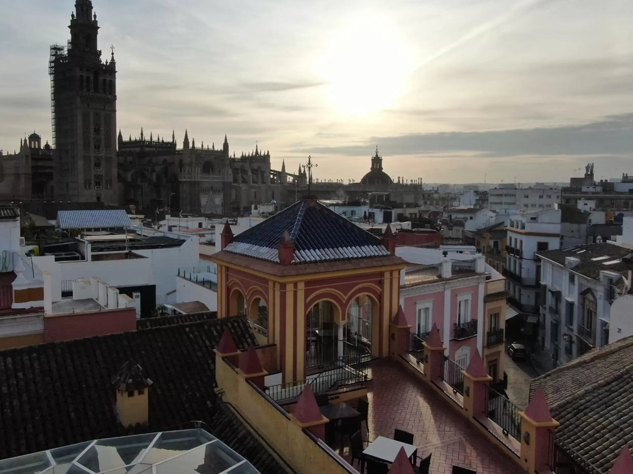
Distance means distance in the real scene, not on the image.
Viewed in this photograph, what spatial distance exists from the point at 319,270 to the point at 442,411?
3411 millimetres

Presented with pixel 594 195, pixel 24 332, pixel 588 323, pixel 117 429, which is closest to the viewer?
pixel 117 429

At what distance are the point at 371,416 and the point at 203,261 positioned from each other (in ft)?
62.7

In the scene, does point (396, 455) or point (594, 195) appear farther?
point (594, 195)

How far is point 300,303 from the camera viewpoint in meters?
10.5

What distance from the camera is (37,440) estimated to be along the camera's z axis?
8742 millimetres

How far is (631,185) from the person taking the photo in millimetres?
73942

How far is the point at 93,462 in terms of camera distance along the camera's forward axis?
7.60m

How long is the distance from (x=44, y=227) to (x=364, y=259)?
34628mm

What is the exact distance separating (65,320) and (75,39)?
75.7 metres

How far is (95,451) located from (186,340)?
375 centimetres

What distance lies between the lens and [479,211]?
197 ft

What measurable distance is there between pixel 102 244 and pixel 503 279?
20890 mm

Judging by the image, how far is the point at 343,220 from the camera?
478 inches

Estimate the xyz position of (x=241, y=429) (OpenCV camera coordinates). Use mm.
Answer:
(-1303, 3339, 9603)

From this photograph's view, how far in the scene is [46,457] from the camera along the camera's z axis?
776 centimetres

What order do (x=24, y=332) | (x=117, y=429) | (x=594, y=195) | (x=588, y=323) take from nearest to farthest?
1. (x=117, y=429)
2. (x=24, y=332)
3. (x=588, y=323)
4. (x=594, y=195)

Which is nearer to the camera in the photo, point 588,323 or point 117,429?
point 117,429

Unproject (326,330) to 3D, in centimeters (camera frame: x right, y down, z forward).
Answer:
(24, 217, 1287)

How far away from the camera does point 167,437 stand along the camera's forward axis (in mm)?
8541

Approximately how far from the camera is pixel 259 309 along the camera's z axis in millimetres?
14021

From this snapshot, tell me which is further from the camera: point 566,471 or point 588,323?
point 588,323

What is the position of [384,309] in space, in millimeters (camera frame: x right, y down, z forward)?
(1439, 1561, 11909)
